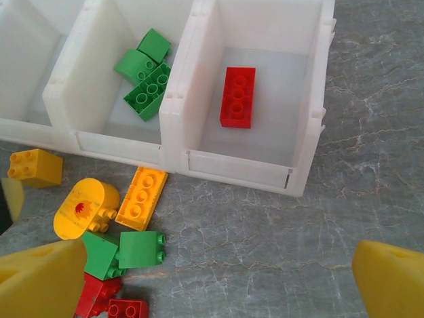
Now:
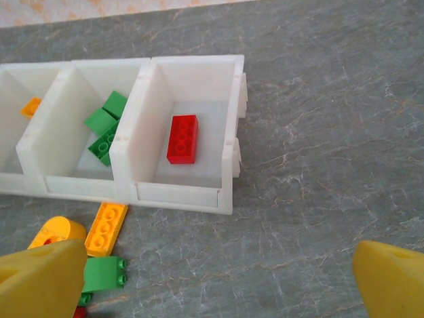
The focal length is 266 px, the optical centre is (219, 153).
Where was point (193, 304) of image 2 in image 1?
[238, 293]
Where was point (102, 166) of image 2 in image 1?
[139, 121]
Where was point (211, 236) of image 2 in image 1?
[263, 221]
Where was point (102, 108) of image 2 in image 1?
[138, 49]
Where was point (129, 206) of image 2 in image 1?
[169, 173]
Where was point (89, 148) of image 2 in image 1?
[125, 99]
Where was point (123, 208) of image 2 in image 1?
[163, 175]
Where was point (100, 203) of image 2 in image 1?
[136, 167]
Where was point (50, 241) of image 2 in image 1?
[82, 205]
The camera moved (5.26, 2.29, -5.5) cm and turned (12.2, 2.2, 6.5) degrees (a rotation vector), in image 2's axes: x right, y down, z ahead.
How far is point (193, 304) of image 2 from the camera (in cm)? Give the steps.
In image 1: (238, 293)
Lens distortion: small
Corrected for the turn = (238, 293) rotated by (-12.2, -2.2, -6.5) degrees = (251, 372)
Shift in y = 372 - 304 = 68 px
Pixels from centre = 372 - 153 = 219 px
Depth = (focal length · move down - pixels from centre · move ahead) / shift = (266 · 2.29 - 219 · (-5.5)) / 68 = (609.14 - (-1204.5)) / 68 = 1813.64 / 68 = 26.7 cm
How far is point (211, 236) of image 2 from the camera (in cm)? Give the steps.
In image 1: (263, 221)
Lens distortion: small
Corrected for the turn = (263, 221) rotated by (-12.2, -2.2, -6.5) degrees = (267, 280)
Shift in x = 267 - 211 = 56 px
Pixels from centre = 267 - 219 = 48 px
Depth = (focal length · move right - pixels from centre · move ahead) / shift = (266 · 5.26 - 48 · (-5.5)) / 56 = (1399.16 - (-264)) / 56 = 1663.16 / 56 = 29.7 cm
